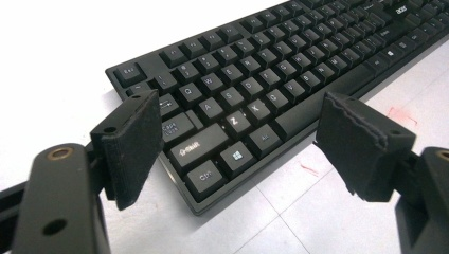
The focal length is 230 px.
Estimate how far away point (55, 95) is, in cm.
17.5
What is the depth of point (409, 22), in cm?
25.8
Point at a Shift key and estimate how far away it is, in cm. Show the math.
Pixel: (194, 150)
Opposite edges: (173, 165), (223, 131)
Size in pixels = √((223 − 173)² + (165 − 131)²) = 60 px
Actual size ≈ 3.9 cm
Distance from the camera = focal length × actual size ÷ size in pixels = 230 × 3.9 ÷ 60 = 14.9 cm
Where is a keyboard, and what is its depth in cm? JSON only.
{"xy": [241, 78], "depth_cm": 18.1}
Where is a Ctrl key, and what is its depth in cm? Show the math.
Pixel: (204, 180)
Opposite edges: (190, 190), (217, 170)
Size in pixels = √((217 − 190)² + (190 − 170)²) = 34 px
Actual size ≈ 2.0 cm
Distance from the camera = focal length × actual size ÷ size in pixels = 230 × 2.0 ÷ 34 = 13.5 cm
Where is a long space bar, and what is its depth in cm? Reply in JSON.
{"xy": [301, 115], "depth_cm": 16.9}
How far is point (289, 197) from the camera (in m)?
0.15
